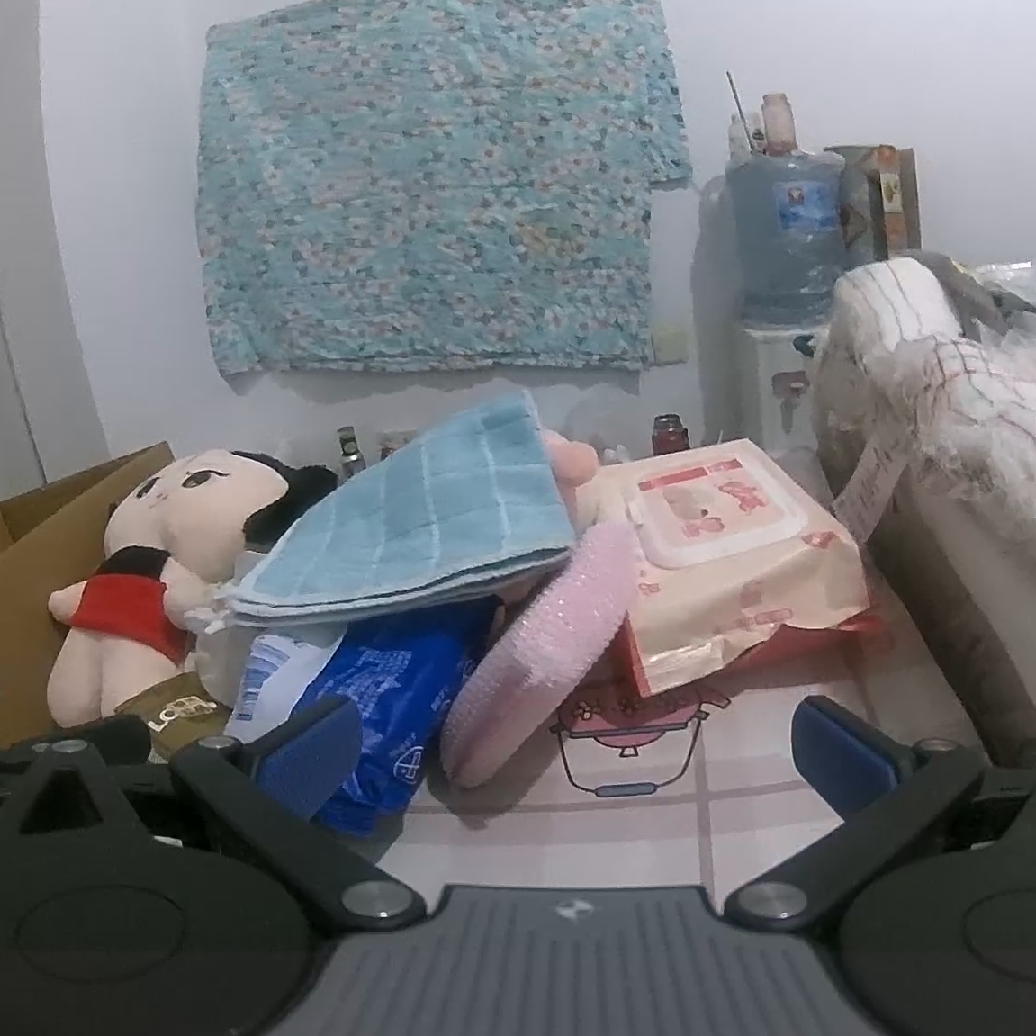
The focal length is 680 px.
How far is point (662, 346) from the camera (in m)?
1.713
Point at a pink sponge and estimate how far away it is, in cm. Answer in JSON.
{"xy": [572, 621], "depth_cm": 24.7}
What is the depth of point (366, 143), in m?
1.498
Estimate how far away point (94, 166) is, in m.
1.145
